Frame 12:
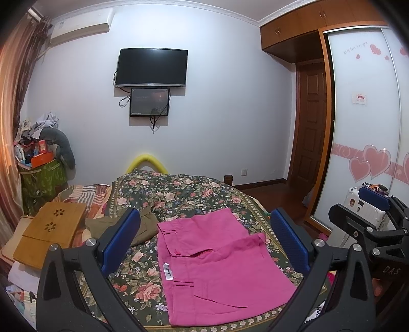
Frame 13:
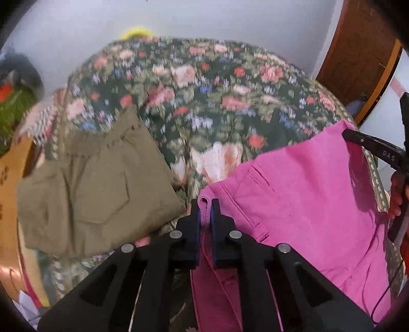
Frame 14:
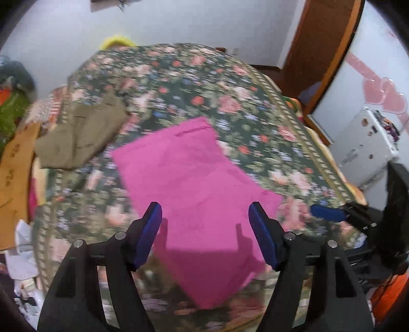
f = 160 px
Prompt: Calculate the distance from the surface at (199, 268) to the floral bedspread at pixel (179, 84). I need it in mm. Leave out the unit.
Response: 381

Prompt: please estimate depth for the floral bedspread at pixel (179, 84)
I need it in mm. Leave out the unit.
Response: 353

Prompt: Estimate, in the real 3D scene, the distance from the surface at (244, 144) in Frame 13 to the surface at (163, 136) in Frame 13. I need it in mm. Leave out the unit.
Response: 117

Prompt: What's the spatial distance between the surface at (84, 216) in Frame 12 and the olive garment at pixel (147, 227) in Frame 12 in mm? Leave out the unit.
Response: 438

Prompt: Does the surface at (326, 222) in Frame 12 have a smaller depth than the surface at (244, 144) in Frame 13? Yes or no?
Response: No

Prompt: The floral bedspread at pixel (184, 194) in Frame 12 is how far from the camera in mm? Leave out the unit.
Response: 839

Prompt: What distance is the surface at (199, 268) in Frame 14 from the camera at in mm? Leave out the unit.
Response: 140

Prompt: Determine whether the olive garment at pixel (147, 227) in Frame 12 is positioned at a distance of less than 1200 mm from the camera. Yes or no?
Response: Yes

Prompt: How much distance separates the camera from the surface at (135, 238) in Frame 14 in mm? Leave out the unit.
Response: 74

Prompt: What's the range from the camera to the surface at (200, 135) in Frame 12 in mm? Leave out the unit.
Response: 1784

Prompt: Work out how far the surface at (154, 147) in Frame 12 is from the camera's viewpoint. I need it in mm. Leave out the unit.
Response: 1636

